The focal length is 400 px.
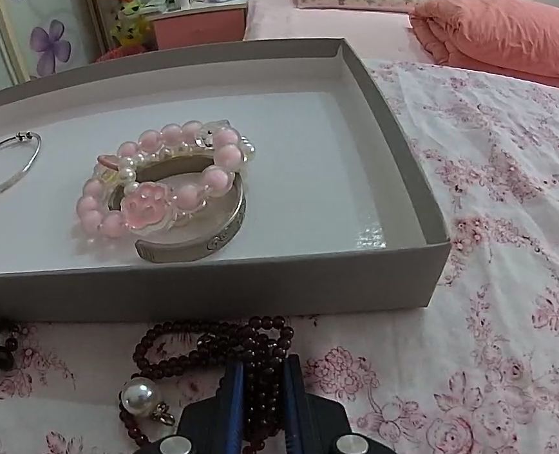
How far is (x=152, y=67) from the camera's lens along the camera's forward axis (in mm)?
269

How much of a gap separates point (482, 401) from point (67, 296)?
0.148 m

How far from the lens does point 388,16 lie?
1407mm

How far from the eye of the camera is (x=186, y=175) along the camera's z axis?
20.1 cm

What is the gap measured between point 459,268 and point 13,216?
231 millimetres

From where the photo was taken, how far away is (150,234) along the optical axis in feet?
0.527

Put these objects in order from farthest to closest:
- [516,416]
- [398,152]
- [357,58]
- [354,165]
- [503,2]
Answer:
[503,2]
[357,58]
[354,165]
[398,152]
[516,416]

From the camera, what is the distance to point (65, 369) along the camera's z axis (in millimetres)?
126

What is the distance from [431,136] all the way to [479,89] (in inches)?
4.36

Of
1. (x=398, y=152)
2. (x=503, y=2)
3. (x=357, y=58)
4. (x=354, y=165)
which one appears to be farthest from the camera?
(x=503, y=2)

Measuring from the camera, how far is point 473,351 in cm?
12.7

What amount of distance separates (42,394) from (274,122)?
0.191m

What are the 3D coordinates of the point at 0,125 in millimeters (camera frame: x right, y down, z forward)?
(-236, -94, 273)

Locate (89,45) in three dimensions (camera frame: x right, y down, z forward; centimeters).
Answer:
(-101.8, -102.6, 184.0)

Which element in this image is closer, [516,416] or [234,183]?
[516,416]

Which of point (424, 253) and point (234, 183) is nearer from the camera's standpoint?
point (424, 253)

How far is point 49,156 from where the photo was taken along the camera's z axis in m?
0.230

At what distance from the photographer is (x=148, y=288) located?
0.121m

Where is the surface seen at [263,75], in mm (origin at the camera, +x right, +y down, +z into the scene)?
(-11, -110, 273)

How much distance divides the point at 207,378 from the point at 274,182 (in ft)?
0.339

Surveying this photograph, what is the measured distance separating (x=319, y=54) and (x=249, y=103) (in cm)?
6.6

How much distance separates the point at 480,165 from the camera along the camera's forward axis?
0.207 metres

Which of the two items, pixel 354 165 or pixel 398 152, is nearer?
pixel 398 152
